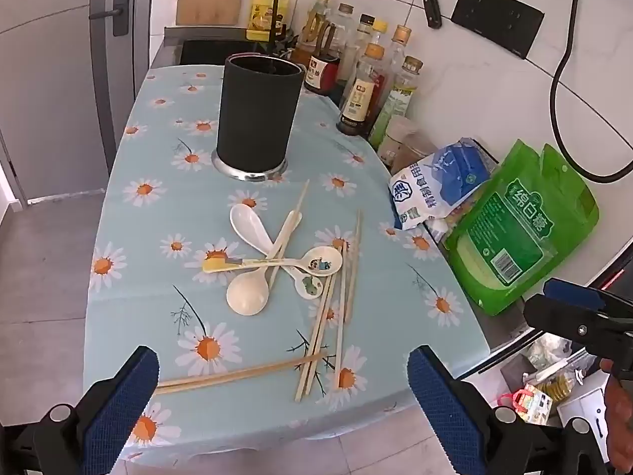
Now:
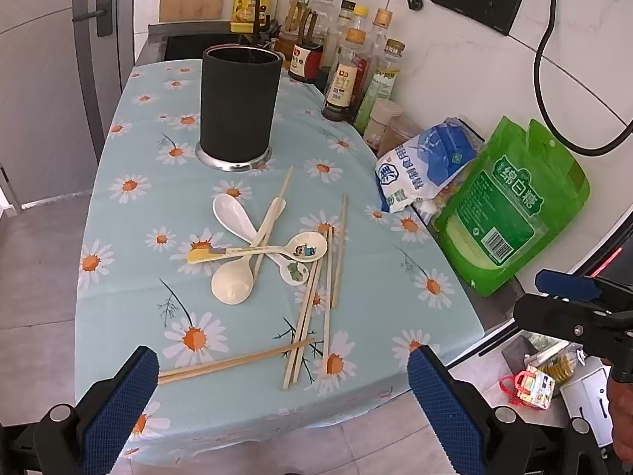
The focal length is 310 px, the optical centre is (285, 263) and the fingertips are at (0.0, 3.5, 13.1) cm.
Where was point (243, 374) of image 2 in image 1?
[256, 386]
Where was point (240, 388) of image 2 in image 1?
[252, 399]
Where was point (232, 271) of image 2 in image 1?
[247, 282]
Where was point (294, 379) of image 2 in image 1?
[307, 392]
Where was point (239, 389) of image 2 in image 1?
[251, 400]
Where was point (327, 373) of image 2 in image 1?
[338, 387]
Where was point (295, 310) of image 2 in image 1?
[309, 323]
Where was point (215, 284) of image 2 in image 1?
[230, 294]
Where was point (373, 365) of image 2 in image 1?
[383, 381]
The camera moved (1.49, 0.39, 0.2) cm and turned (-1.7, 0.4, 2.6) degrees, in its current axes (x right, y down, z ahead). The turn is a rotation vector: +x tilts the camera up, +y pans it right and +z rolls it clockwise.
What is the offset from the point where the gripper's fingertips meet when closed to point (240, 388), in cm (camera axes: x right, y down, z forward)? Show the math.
Same point in image 1: (252, 399)
Lens distortion: too large to triangulate
Estimated depth ≈ 26.2 cm
Right of the camera ≈ -4.1 cm
Down from the camera ≈ 11.3 cm
From the fingertips = (right, down, depth) − fingertips = (-4.1, 11.3, 26.2) − (0.0, 3.5, 13.1) = (-4.1, 7.8, 13.1) cm
Would closing now pinch that exact spot? no
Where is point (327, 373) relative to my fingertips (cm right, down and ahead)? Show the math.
Same point in image 1: (338, 387)
Lens distortion: too large to triangulate
Estimated depth ≈ 28.2 cm
Right of the camera ≈ 3.9 cm
Down from the camera ≈ 10.5 cm
From the fingertips = (right, down, depth) − fingertips = (3.9, 10.5, 28.2) − (0.0, 3.5, 13.1) = (3.9, 7.0, 15.1) cm
Would closing now pinch that exact spot? no
